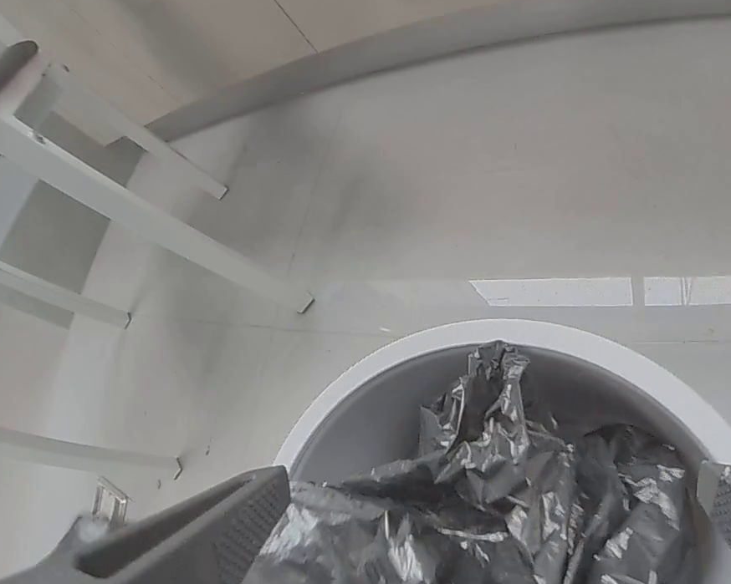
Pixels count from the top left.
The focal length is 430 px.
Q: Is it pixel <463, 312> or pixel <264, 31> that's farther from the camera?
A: pixel <264, 31>
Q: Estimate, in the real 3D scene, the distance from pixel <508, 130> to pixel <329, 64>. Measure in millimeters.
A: 395 mm
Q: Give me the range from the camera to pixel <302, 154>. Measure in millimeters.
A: 741 mm
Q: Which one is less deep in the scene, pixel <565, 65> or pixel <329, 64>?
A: pixel <565, 65>
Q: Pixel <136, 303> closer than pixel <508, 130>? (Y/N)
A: N
